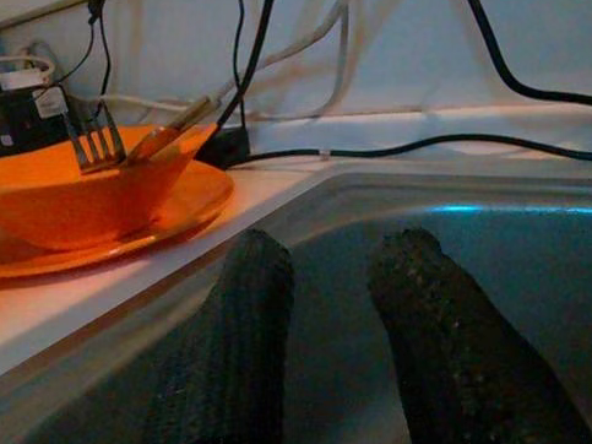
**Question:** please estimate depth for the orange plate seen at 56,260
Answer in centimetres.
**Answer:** 32.0

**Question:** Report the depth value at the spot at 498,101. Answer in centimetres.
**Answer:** 37.1

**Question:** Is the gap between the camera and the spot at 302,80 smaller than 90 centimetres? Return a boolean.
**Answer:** true

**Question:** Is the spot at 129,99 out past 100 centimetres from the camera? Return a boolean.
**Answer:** false

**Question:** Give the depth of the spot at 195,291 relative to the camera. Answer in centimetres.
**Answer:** 26.9

